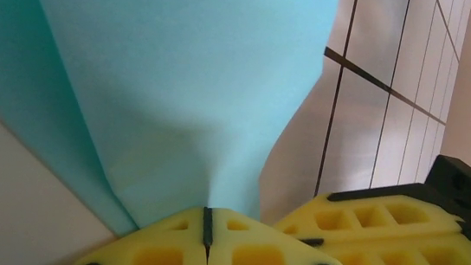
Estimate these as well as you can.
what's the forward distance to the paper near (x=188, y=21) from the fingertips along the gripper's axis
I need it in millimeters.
6 mm
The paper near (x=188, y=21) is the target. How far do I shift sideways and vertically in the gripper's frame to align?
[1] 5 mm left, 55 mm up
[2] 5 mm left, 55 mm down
[1]
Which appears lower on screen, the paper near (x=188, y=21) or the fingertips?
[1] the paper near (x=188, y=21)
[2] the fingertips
[2]
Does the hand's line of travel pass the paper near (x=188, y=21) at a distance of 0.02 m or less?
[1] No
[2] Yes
[1]
